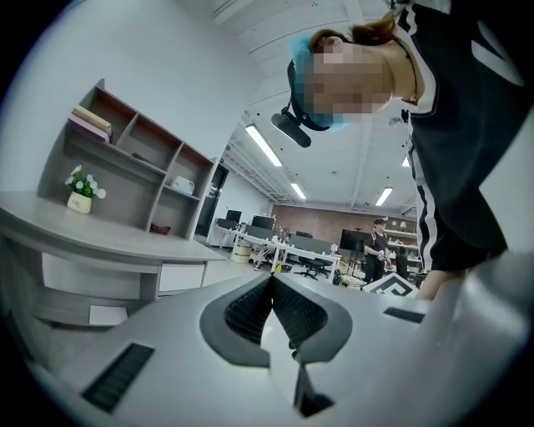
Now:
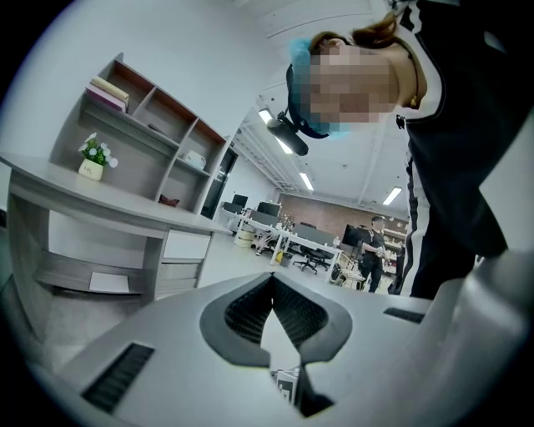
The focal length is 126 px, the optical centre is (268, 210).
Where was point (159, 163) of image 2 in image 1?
[147, 190]
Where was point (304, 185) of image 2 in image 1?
[296, 195]
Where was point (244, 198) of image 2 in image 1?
[238, 213]
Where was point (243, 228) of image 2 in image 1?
[239, 243]
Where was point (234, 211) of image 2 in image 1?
[228, 227]
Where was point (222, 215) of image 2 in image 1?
[217, 232]
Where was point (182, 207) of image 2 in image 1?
[174, 233]
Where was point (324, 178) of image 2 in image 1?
[315, 187]
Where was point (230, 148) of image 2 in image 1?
[220, 164]
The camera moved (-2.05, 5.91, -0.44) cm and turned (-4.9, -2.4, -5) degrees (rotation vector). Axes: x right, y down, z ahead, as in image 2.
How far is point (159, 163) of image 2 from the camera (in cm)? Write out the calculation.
In image 1: (147, 190)
Lens distortion: too large to triangulate
Depth ≈ 58.4 cm
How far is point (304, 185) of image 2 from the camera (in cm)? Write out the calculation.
In image 1: (296, 195)
Lens distortion: small
With the camera's turn undone = (296, 195) rotated by (4.9, 2.4, 5) degrees = (304, 187)
Parallax in y = 187 − 185 = 2 px, too small to triangulate
Depth ≈ 470.2 cm
